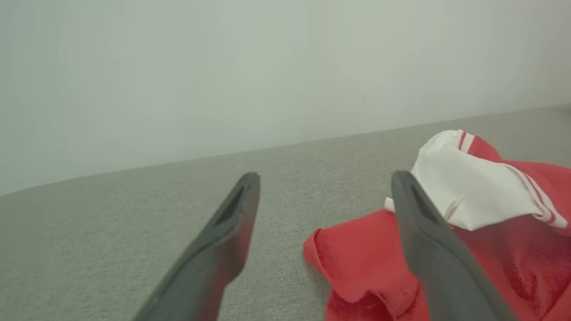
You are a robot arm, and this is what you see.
Along the camera's viewing axis, the spot at (x=46, y=247) is 30.5 centimetres out.
Measured from the camera, the spot at (x=37, y=301) is 24.8 centimetres away.
The spot at (x=323, y=312) has a depth from the camera of 20.6 centimetres.
From the viewpoint of this photo, the spot at (x=522, y=105) is 66.7 centimetres away.
